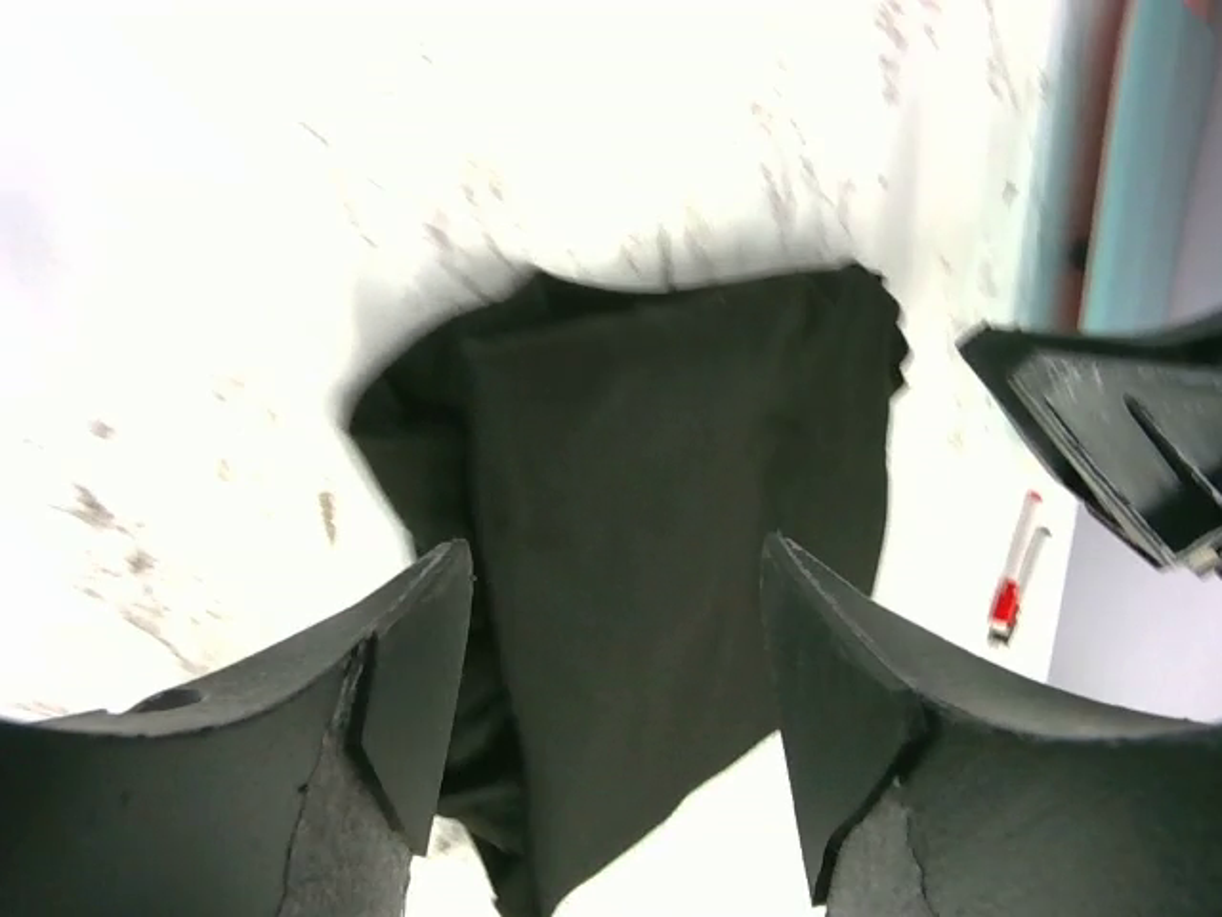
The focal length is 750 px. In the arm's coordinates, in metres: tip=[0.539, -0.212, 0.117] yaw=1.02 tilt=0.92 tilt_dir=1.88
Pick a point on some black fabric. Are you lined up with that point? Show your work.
Black fabric: at (617, 444)
Spot straight below the gripper: (431, 479)
Error right in the image: about 0.053 m
Error up in the image: about 0.005 m
Image right, in the arm's axes = (cos(yaw), sin(yaw)) = (cos(1.02), sin(1.02)) = (0.523, 0.852)
Image up, in the arm's axes = (-sin(yaw), cos(yaw)) = (-0.852, 0.523)
Move = error right * image right + error up * image up = 0.053 * (0.523, 0.852) + 0.005 * (-0.852, 0.523) = (0.023, 0.048) m
Goal = tip + move = (0.539, -0.212) + (0.023, 0.048) = (0.562, -0.164) m
Distance to move = sqrt(0.023^2 + 0.048^2) = 0.053 m
Lined up (within 0.02 m)? 0.053 >= 0.02, so no
